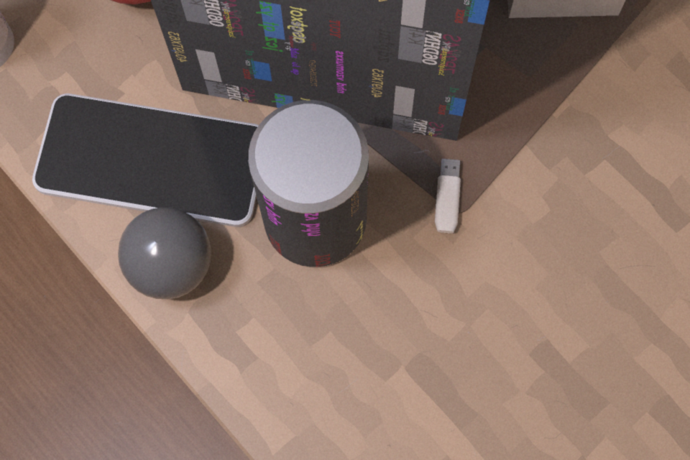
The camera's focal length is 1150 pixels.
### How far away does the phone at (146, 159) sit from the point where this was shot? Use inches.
29.5

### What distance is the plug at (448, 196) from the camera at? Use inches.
29.1

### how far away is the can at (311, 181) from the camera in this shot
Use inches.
24.5

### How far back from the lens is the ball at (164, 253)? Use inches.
26.8

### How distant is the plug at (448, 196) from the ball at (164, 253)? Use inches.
7.3

